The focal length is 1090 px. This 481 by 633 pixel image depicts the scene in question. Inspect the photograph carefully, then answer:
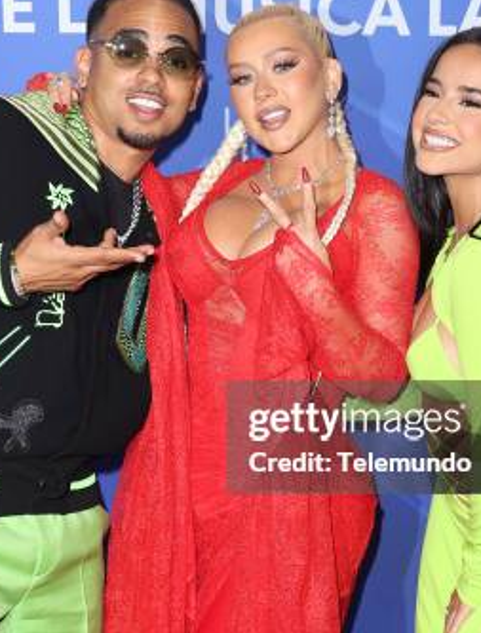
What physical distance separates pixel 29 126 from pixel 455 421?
971 millimetres

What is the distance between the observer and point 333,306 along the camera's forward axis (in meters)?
1.93

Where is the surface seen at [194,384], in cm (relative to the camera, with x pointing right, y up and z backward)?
(-9, -14, -218)

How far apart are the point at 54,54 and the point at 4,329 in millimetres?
770

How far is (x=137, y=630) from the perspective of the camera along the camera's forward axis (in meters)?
2.26

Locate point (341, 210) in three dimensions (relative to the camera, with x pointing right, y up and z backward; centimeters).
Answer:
(19, 20, -207)

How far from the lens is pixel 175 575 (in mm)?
2214

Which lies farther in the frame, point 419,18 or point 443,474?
point 419,18

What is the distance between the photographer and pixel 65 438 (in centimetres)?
206

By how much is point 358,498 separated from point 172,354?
47 cm

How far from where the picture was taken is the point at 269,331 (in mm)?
2021

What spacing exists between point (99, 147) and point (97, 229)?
0.59 ft

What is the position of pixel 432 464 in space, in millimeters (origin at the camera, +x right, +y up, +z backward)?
(418, -321, -2385)

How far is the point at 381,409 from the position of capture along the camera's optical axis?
2402mm

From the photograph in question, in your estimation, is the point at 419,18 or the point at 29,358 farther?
the point at 419,18

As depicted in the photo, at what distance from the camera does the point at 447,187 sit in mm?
2086

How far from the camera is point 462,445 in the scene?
6.62ft

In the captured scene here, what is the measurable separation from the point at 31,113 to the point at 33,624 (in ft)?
3.27

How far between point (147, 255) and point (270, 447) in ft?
1.44

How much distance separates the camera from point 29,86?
7.37 feet
